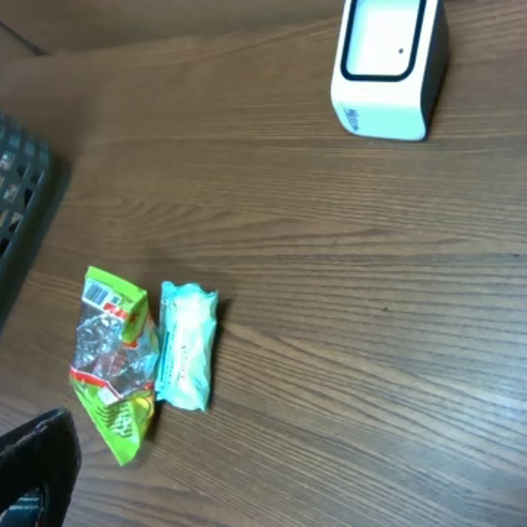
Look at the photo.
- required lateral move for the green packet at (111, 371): Left.
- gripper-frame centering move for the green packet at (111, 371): Left: 193 millimeters, then down: 223 millimeters.
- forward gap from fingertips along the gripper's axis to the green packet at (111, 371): 308 millimeters.
